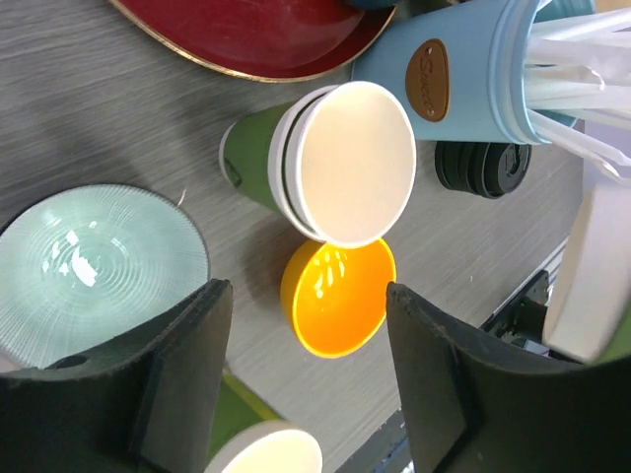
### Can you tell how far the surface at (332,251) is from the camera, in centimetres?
34.4 centimetres

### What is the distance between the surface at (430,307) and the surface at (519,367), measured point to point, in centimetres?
4.6 centimetres

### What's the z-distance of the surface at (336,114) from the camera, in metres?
0.209 metres

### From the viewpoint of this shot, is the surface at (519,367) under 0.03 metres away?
no

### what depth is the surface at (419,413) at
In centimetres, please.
10.3 centimetres

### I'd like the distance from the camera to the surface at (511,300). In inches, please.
24.8 inches

